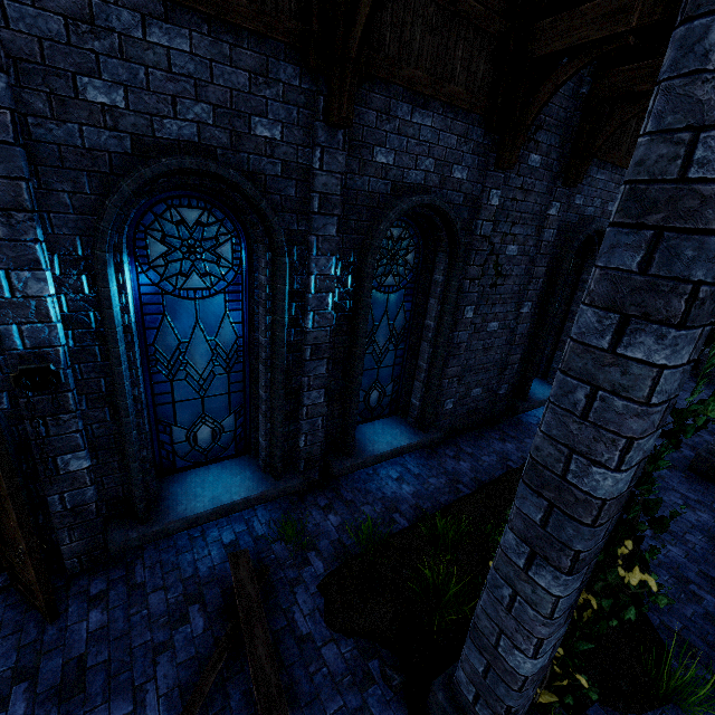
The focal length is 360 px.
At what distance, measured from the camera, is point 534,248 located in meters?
7.09

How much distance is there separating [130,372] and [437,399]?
207 inches

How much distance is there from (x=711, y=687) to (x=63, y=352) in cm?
768

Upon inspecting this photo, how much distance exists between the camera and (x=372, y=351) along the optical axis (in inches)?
248

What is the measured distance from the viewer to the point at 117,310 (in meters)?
3.49

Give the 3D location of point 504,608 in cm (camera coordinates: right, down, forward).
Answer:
(106, 180, 257)

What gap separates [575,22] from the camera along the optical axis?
4.42 meters

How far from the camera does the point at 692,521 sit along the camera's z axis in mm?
6297

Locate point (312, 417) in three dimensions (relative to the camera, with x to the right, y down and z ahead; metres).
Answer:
(-0.69, 0.92, 5.49)

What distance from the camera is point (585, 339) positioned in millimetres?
1914

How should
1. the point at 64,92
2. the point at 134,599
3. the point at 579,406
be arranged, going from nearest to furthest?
the point at 579,406 → the point at 64,92 → the point at 134,599

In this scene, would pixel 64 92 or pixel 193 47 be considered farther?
pixel 193 47

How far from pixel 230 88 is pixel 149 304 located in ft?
7.95

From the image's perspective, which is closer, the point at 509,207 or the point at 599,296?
the point at 599,296

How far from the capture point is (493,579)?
8.65 ft

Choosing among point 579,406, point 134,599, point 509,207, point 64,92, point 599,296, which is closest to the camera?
point 599,296

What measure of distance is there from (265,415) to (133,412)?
161 cm

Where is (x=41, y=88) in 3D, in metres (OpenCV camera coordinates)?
(-2.51, -2.14, 2.84)

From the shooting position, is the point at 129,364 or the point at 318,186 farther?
the point at 318,186

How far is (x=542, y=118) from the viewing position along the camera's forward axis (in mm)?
5926

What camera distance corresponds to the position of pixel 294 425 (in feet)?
17.9

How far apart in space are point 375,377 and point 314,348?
186 centimetres

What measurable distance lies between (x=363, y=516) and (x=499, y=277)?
4964mm
